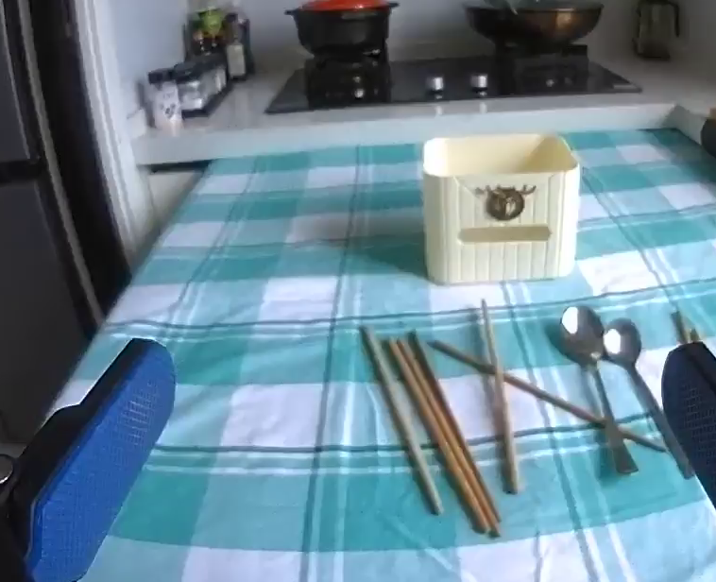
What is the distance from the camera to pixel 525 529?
0.356 metres

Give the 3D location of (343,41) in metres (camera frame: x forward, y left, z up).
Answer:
(1.143, 0.037, 0.519)

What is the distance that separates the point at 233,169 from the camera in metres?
0.985

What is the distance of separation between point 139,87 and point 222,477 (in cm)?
88.4

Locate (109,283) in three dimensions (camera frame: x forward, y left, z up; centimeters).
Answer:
(110.3, 50.0, -0.2)

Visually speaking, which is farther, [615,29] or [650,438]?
[615,29]

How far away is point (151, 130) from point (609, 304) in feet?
2.904

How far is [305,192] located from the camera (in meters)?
0.876

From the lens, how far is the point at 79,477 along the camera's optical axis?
0.083m

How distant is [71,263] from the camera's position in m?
1.091

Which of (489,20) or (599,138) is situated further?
(489,20)

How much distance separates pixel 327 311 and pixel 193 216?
341 mm

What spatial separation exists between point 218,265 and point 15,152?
1.984 ft

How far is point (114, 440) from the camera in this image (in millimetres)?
95

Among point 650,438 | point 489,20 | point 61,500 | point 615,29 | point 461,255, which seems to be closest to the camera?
point 61,500

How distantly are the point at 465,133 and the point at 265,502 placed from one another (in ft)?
2.530

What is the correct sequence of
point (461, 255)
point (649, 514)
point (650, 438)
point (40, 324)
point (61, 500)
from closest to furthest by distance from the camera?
point (61, 500), point (649, 514), point (650, 438), point (461, 255), point (40, 324)

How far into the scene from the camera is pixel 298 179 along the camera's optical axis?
0.920 meters

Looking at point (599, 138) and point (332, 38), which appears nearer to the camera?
point (599, 138)

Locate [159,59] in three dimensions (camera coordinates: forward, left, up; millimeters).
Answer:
(1149, 445, 485)

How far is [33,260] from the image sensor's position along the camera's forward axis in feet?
3.576

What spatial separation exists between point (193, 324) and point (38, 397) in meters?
0.969

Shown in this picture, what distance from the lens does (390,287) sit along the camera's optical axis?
635 mm
